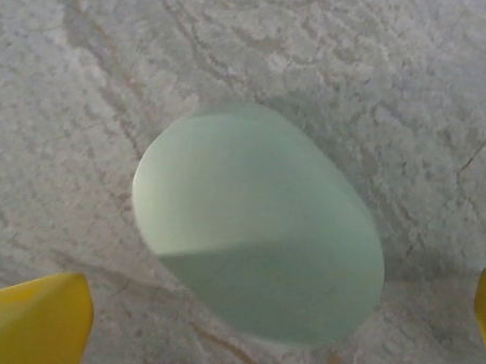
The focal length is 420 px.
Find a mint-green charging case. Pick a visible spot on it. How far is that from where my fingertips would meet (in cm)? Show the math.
Where the fingertips would meet: pixel (284, 290), depth ≈ 9.3 cm
Mint-green charging case: pixel (257, 223), depth ≈ 8.6 cm
Ahead = object depth − fingertip depth = 8.6 − 9.3 = -0.7 cm
Right of the fingertips ≈ -0.6 cm
Down from the fingertips ≈ -1.7 cm
Total distance = √(ahead² + right² + down²) = √((-0.7)² + (-0.6)² + (-1.7)²) = 1.9 cm
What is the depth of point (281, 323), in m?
0.095
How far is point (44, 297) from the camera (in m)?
0.078
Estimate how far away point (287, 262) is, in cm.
8.8
